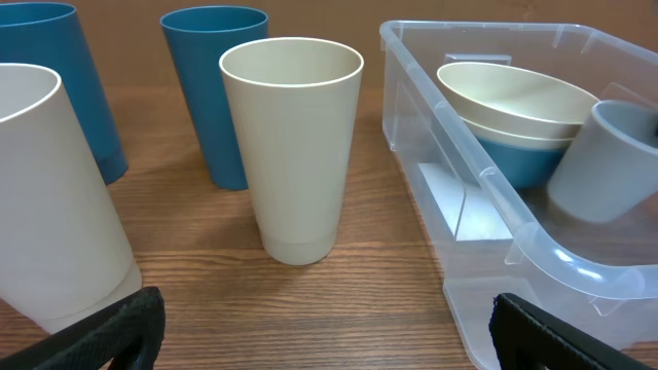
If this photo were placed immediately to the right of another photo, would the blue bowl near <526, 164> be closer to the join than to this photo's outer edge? no
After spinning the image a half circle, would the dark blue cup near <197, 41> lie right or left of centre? right
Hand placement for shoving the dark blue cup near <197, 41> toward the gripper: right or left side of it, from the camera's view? left
